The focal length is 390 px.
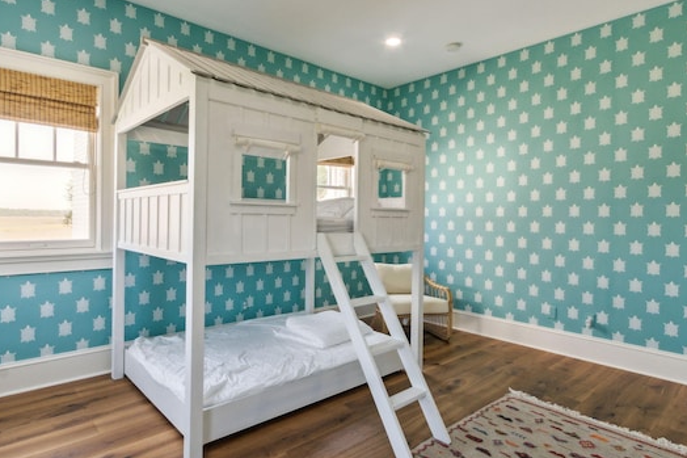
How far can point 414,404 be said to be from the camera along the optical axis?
258 centimetres

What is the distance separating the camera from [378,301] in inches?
92.9

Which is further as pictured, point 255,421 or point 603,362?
point 603,362

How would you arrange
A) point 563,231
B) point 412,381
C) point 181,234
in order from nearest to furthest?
point 181,234 → point 412,381 → point 563,231

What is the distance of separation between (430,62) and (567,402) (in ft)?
10.7

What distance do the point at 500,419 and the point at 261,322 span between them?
1970 millimetres

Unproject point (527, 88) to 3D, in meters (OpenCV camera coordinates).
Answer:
(1.75, -1.34, 3.82)

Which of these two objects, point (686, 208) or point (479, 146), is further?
point (479, 146)

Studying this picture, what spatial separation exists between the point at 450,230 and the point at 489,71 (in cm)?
170

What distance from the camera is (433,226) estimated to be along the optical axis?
459 cm

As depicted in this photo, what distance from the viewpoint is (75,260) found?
2.72m

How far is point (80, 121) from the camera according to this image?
2699 millimetres

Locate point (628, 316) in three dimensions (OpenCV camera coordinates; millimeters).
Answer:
(2273, 698, 3315)

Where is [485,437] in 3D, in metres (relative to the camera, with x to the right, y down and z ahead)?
(0.77, 1.13, 2.24)

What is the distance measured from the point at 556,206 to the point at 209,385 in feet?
10.6

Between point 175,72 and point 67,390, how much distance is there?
2.21m

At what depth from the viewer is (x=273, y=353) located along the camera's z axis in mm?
2645

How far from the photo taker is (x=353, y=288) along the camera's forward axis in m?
4.65

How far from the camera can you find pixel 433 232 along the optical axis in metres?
4.59

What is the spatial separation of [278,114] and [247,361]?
1.53 meters

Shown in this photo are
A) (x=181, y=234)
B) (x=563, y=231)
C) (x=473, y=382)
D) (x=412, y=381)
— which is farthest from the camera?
(x=563, y=231)

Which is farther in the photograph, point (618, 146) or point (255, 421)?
point (618, 146)

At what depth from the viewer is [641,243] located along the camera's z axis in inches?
127
